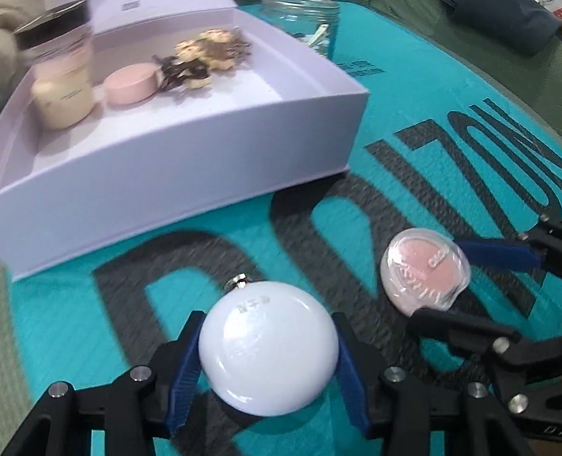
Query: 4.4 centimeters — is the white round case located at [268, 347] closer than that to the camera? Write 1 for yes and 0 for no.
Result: 0
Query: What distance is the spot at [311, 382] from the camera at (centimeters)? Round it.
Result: 8 centimeters
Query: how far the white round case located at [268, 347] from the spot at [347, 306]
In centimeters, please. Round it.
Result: 6 centimeters
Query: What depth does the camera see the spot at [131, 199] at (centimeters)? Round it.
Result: 12 centimeters
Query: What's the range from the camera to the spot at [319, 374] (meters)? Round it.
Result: 0.08 meters
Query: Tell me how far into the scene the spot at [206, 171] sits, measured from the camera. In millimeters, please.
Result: 133 millimeters
